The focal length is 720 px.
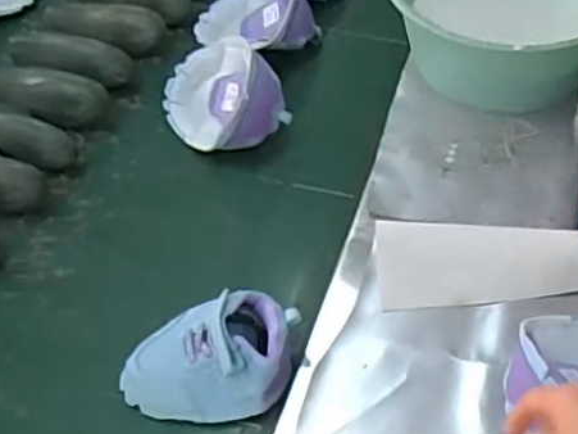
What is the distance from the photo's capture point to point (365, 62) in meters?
1.046

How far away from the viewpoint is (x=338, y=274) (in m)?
0.788

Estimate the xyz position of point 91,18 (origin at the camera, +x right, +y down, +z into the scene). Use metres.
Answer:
(-0.251, -0.260, 1.083)

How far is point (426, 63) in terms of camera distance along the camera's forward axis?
0.967 meters

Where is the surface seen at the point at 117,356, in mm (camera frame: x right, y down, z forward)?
(-166, 141, 766)

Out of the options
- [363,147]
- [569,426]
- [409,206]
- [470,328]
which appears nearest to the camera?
[569,426]

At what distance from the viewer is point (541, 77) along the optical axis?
0.897 metres

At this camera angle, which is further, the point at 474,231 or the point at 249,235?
the point at 249,235

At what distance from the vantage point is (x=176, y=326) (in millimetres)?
732

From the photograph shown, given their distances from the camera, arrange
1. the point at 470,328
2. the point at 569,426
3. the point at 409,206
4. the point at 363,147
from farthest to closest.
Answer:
the point at 363,147 > the point at 409,206 > the point at 470,328 > the point at 569,426

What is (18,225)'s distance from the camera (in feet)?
2.986

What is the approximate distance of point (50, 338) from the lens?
0.799 m

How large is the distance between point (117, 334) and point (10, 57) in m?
0.471

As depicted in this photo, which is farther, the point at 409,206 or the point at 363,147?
the point at 363,147

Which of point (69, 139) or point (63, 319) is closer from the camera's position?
point (63, 319)

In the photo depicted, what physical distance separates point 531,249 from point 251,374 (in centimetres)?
31.3

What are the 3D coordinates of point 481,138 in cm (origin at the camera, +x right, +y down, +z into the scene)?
(24.1, -10.0, 89.3)

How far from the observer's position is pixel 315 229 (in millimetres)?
837

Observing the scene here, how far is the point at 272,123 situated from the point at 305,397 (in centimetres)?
37.3

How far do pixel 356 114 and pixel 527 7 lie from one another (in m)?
0.271

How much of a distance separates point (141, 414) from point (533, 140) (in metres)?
0.550

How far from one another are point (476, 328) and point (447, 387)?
7.4 centimetres

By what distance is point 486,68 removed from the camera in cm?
91.1
